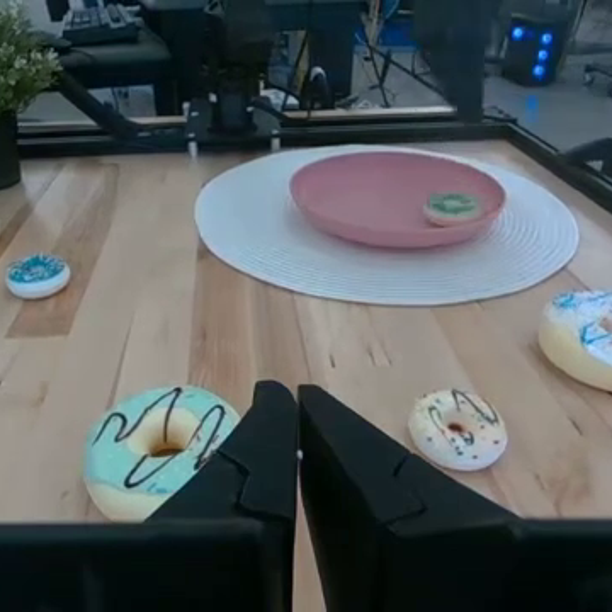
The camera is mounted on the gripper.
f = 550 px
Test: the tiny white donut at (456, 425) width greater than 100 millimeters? nope
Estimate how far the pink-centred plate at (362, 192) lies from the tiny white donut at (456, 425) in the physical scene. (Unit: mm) 325 millimeters
